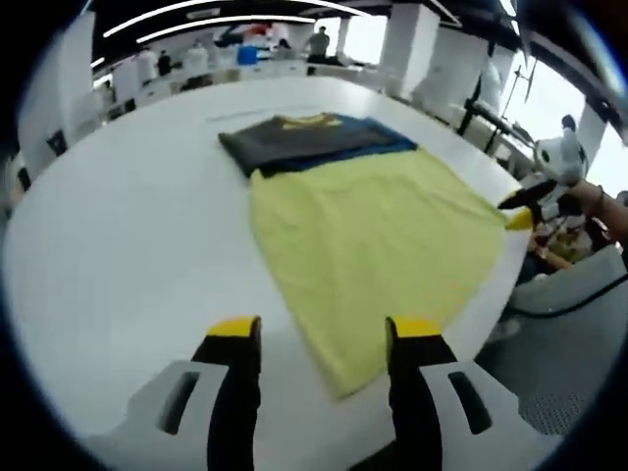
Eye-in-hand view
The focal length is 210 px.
Compute the depth of point (216,349) in camera coordinates. Answer in cm. Digits only. 7.0
Compute the depth of point (226,140) in camera coordinates. Answer in cm. Digits only. 28.9
Compute the depth of point (398,153) in camera coordinates. Answer in cm. Digits only. 33.6
Compute the depth of point (299,337) in camera coordinates. Answer in cm. Digits only. 12.9
Compute the depth of point (226,291) in camera coordinates. Answer in cm. Digits only. 14.3
Compute the depth of point (340,120) in camera coordinates. Answer in cm. Digits only. 40.1
Along the viewing direction, how far away is point (308,130)? Answer in cm. Digits only. 34.1
